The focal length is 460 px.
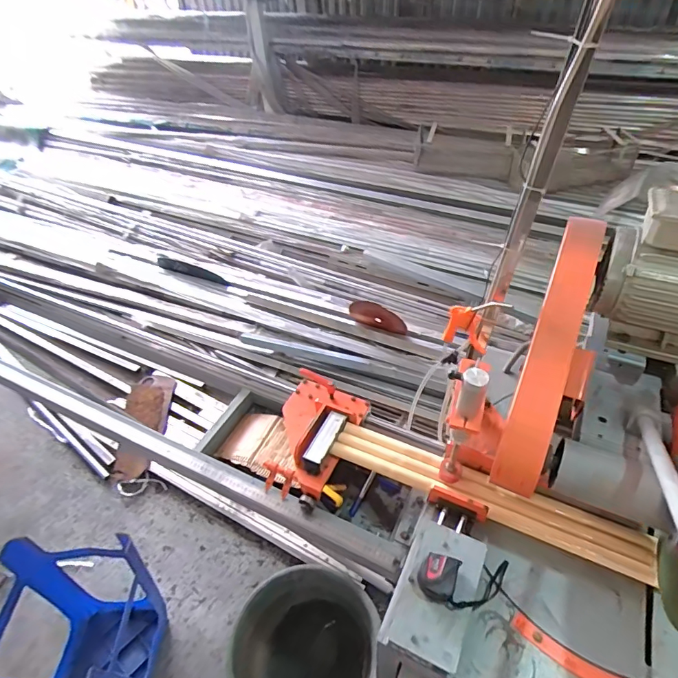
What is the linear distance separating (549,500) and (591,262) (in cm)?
43.7

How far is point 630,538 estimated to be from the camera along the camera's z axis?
79.5 centimetres

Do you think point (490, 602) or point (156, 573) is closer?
point (490, 602)

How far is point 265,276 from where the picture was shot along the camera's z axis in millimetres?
2650

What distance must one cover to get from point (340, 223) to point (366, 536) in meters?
2.233

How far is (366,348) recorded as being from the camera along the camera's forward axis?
6.662 ft

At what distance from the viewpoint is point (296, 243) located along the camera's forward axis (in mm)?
2805

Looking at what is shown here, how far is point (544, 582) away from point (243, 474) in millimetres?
627

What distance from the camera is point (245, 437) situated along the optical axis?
1.118 meters

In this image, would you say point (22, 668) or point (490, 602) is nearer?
point (490, 602)

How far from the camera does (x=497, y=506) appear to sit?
0.841 meters

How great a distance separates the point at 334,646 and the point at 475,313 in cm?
108.7

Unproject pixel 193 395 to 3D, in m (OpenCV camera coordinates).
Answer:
(-0.643, 0.251, 2.020)

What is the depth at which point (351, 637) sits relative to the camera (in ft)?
4.359

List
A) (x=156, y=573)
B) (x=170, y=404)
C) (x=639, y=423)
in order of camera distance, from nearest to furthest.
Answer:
(x=639, y=423), (x=156, y=573), (x=170, y=404)

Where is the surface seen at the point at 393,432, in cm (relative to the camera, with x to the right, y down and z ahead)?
(12.8, 22.0, 106.8)

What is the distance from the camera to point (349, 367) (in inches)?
75.19

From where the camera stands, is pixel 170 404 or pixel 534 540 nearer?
pixel 534 540

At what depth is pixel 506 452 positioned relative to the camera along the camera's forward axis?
2.235 feet

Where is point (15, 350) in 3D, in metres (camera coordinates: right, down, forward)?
(-1.308, 0.046, 1.846)

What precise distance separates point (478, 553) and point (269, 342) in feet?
4.628

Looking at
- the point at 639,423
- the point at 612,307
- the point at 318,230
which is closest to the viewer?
the point at 639,423

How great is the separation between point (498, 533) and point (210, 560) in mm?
1086
